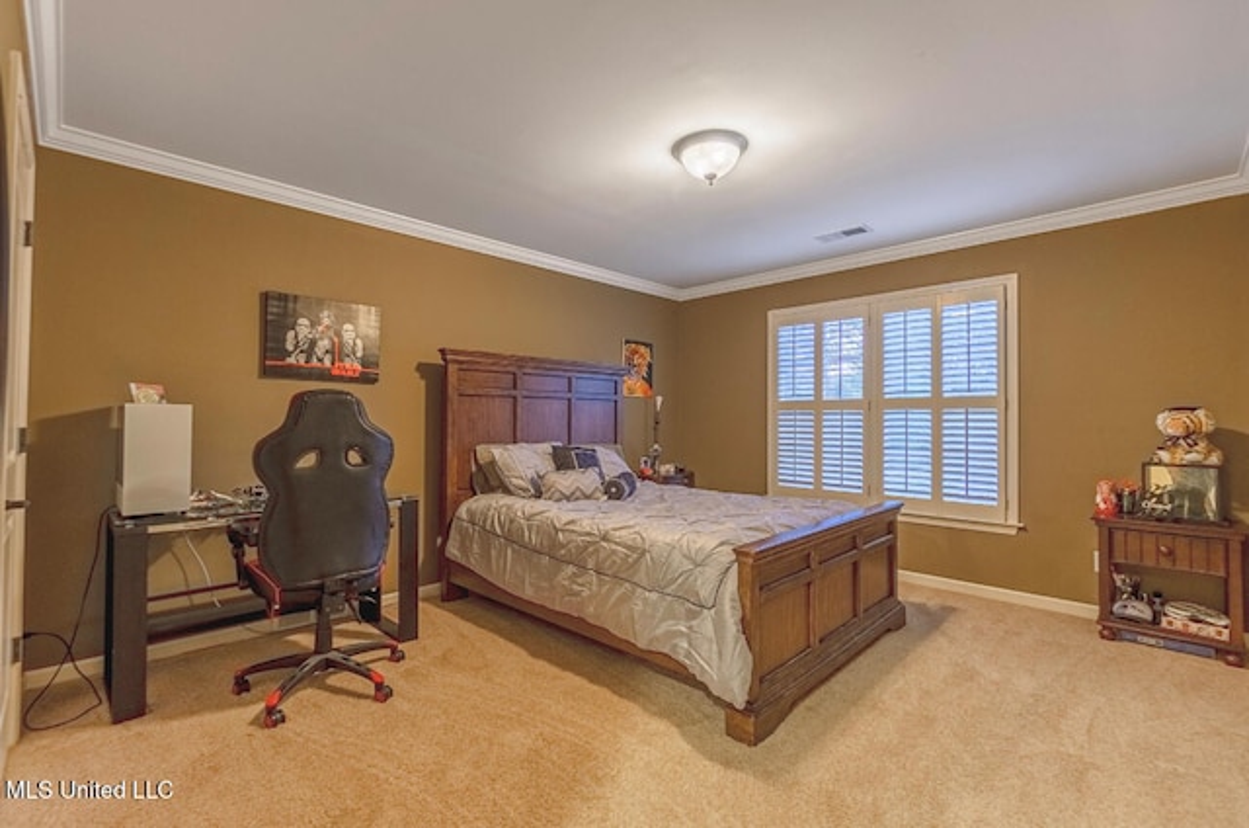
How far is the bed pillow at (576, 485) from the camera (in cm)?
374.6
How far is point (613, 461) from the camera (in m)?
4.297
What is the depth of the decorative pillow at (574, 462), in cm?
412.1
